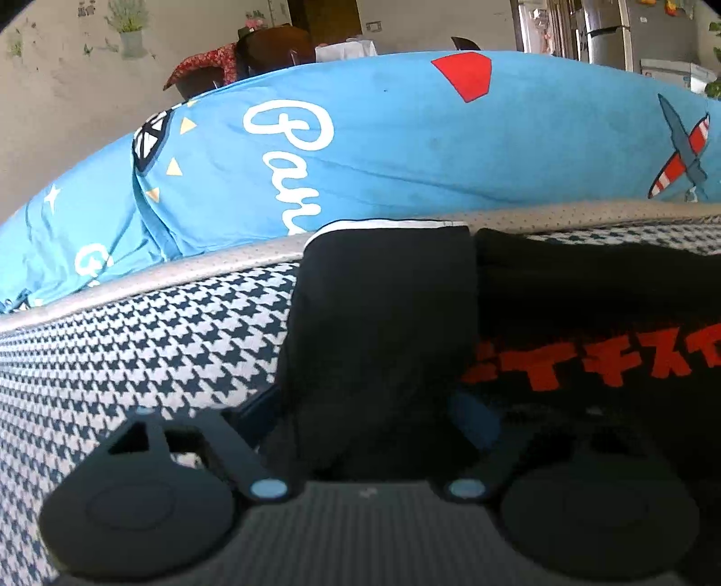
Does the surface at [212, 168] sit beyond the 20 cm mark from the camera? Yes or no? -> yes
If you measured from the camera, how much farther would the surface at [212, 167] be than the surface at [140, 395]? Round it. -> about 8 cm
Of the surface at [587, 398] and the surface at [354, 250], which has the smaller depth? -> the surface at [587, 398]
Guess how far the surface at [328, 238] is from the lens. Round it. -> about 22 cm
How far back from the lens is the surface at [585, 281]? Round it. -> about 16 cm
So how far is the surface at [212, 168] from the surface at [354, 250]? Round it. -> about 18 cm
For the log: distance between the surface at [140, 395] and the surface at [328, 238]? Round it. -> about 17 cm
